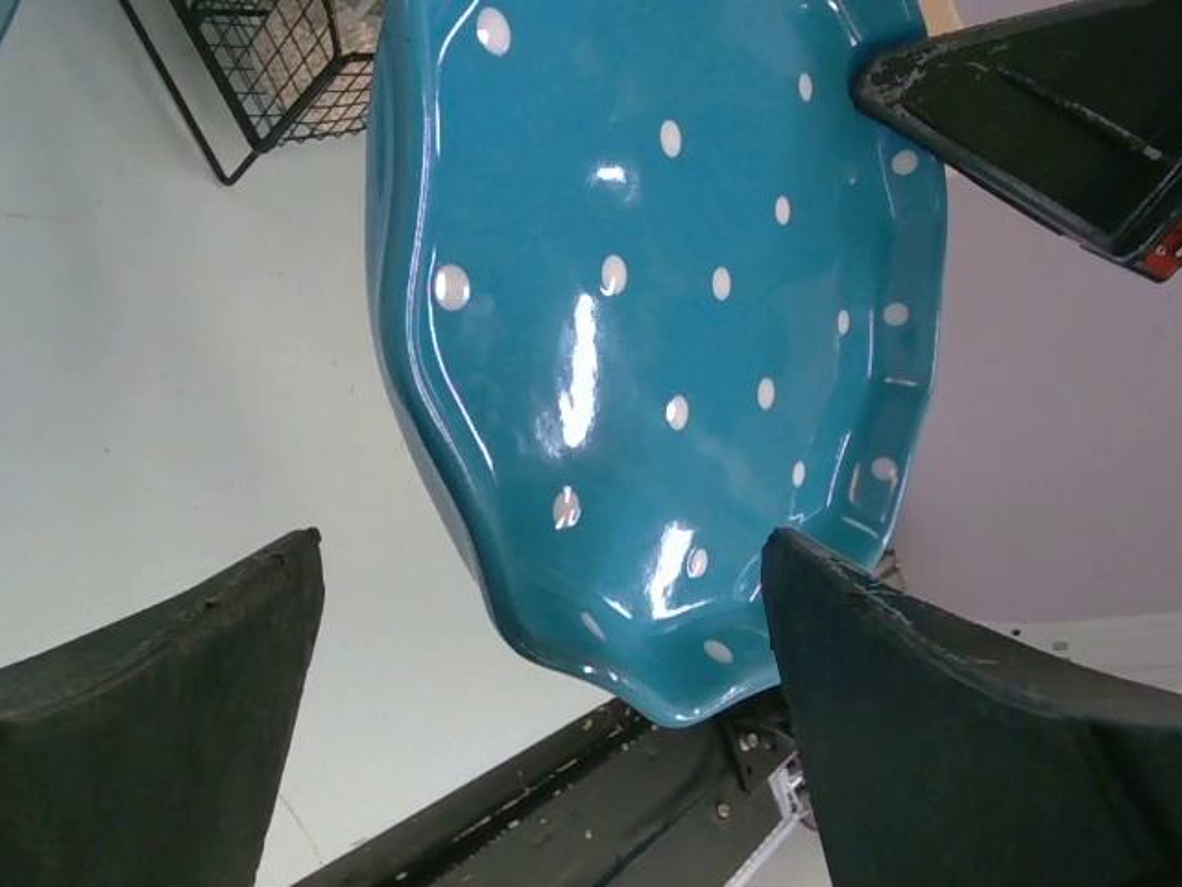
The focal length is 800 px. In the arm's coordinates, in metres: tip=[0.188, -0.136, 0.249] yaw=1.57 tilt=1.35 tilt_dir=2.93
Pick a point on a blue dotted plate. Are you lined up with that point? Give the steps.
Blue dotted plate: at (658, 226)
Where the gripper would land if it went straight down: (538, 546)
Error right in the picture ≈ 0.011 m
Error up in the picture ≈ 0.065 m
Picture right, in the arm's axes = (cos(yaw), sin(yaw)) = (cos(1.57), sin(1.57)) = (0.001, 1.000)
Picture up, in the arm's axes = (-sin(yaw), cos(yaw)) = (-1.000, 0.001)
Move = error right · picture right + error up · picture up = 0.011 · (0.001, 1.000) + 0.065 · (-1.000, 0.001) = (-0.065, 0.011) m
Goal = tip + move = (0.188, -0.136) + (-0.065, 0.011) = (0.123, -0.125) m
Length of the move = √((-0.065)² + 0.011²) = 0.066 m
Lined up (within 0.02 m)? 0.066 ≥ 0.02, so no
